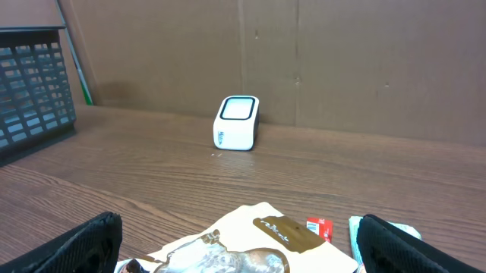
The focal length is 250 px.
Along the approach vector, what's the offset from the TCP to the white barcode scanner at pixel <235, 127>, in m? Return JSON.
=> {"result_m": 0.413}
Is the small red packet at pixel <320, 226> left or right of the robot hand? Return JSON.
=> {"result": "right"}
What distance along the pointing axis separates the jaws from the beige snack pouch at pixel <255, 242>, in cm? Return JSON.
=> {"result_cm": 13.5}
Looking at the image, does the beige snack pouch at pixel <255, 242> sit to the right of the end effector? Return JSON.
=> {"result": true}
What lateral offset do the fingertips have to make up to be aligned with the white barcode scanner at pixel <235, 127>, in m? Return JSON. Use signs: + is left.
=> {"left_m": 0.014}
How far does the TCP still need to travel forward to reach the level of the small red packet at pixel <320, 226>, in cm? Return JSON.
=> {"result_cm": 17.6}
